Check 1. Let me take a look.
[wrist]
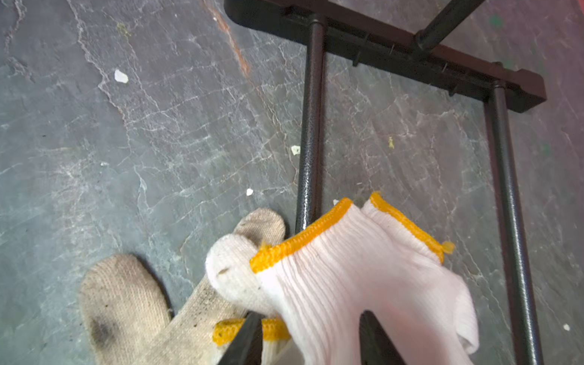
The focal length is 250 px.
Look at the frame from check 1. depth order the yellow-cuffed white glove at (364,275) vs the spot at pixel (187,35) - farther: spot at pixel (187,35)
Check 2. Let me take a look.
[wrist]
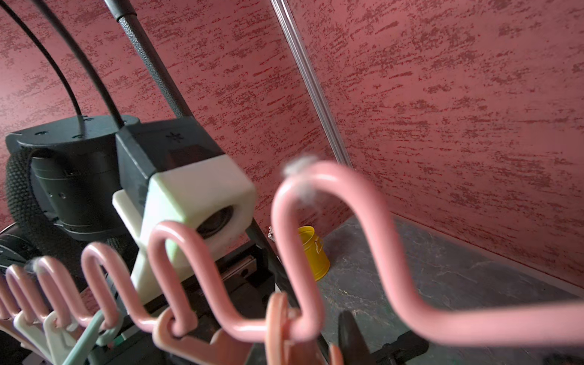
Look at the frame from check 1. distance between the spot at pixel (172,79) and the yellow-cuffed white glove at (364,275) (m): 0.164
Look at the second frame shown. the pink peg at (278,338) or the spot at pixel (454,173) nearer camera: pink peg at (278,338)
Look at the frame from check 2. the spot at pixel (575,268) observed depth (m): 0.379
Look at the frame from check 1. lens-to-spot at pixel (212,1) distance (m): 0.192
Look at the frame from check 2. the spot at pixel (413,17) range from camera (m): 0.410
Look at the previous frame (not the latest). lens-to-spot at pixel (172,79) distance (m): 0.171
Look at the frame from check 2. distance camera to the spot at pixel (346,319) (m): 0.086
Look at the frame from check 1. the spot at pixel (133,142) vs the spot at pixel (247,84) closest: spot at pixel (133,142)
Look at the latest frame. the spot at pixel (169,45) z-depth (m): 0.682
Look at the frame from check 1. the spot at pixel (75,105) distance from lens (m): 0.155
